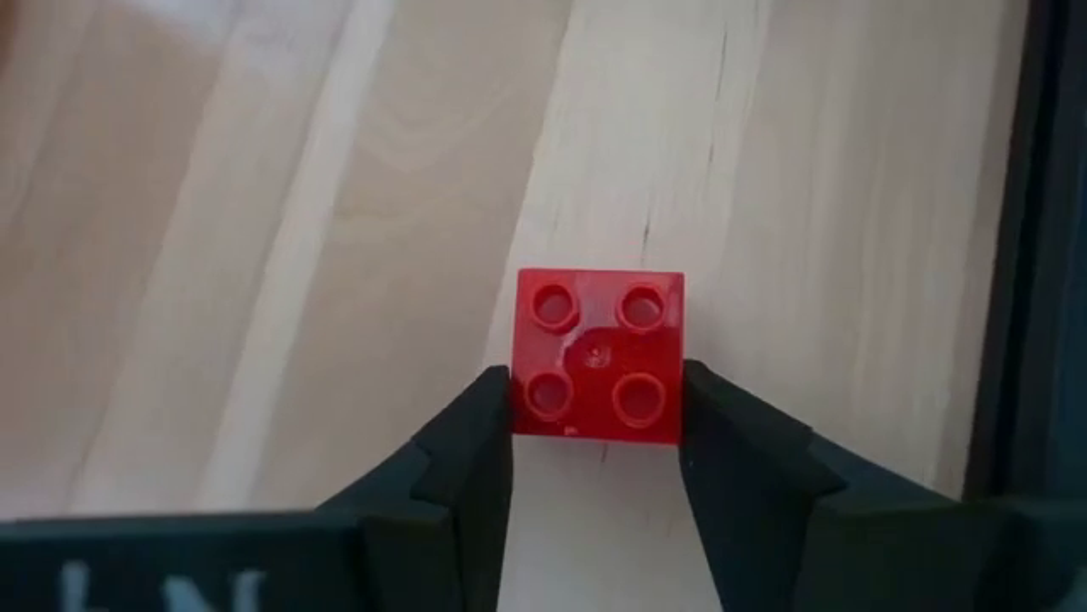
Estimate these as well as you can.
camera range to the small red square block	10.2 cm
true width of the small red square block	3.2 cm
